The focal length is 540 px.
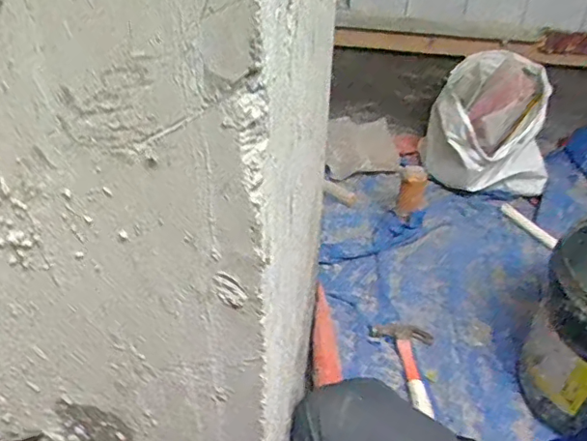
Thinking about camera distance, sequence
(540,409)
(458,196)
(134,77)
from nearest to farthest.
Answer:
(134,77) → (540,409) → (458,196)

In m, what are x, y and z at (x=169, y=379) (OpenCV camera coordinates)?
(-0.096, 0.123, 0.423)

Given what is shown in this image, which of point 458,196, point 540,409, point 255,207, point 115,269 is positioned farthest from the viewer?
point 458,196

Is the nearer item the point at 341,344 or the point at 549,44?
the point at 341,344

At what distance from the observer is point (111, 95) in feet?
0.863

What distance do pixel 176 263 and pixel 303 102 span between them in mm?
466

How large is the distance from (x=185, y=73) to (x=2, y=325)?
279 mm

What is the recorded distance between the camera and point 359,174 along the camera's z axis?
1619 millimetres

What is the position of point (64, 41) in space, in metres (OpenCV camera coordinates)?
(-0.105, -0.082, 0.249)

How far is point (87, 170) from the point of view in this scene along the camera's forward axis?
0.977 feet

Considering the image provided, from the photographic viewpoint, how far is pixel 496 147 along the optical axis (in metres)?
1.455

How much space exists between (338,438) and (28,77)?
0.538 meters

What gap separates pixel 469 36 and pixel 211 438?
1.405 m

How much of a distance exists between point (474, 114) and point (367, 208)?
0.479m

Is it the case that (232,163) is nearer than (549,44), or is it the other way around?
(232,163)

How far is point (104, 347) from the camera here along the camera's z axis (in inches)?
16.16

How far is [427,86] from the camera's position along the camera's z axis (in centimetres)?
172.5

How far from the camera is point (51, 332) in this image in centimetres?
40.9

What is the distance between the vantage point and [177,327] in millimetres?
377

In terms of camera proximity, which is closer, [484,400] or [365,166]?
[484,400]

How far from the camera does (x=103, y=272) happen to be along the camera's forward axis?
0.351m

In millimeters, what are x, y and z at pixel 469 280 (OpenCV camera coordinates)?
(424, 145, 1310)

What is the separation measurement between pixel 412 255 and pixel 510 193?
1.463 ft
